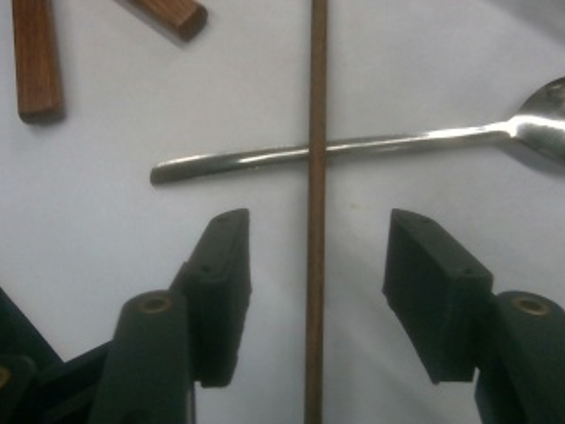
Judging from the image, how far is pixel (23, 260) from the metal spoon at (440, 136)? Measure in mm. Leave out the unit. 165
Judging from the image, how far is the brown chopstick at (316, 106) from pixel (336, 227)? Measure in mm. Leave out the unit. 48
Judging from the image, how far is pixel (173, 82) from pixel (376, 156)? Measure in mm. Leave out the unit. 89
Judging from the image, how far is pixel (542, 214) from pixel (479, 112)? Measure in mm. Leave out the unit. 43
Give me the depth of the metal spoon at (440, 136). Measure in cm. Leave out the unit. 14.1
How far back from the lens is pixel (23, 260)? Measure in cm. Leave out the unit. 14.8
